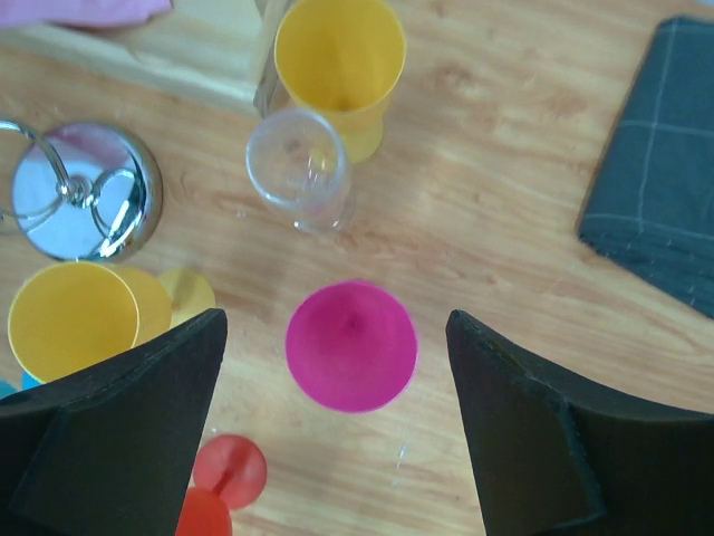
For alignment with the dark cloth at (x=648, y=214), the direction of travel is right.
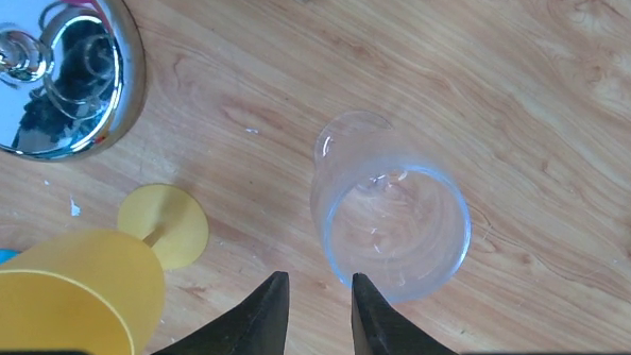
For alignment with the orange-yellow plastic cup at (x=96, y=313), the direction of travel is left.
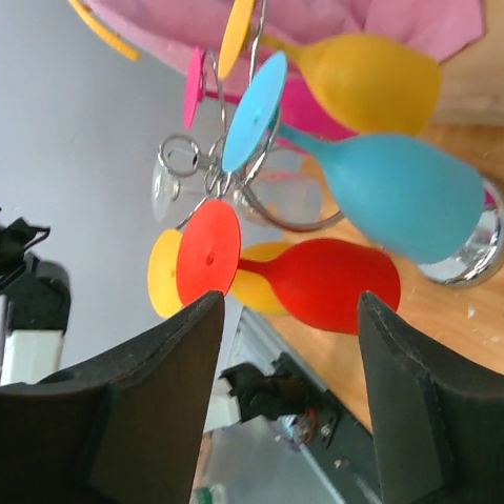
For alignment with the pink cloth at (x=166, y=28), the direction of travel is left.
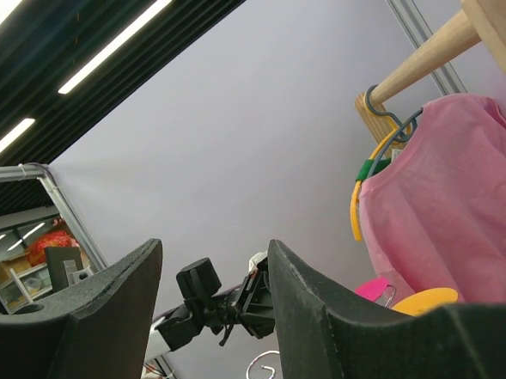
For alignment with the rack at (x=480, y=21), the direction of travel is right.
